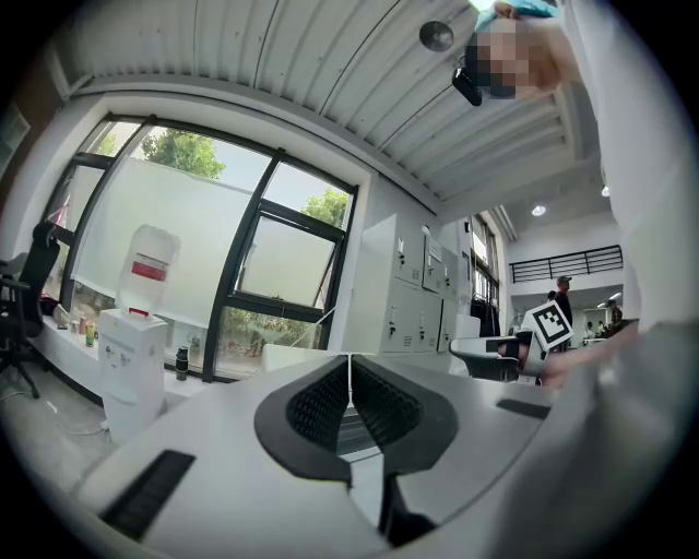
What's the distance to the spot at pixel 341,133 from the camera position?
1.36 m
What's the distance to the spot at pixel 410,331 from the camera position?
1.01 m
What's the distance to the spot at pixel 208,276 from the camera position?
1.09 m
What's the distance to the spot at pixel 447,287 from the camera position?
1.30 m
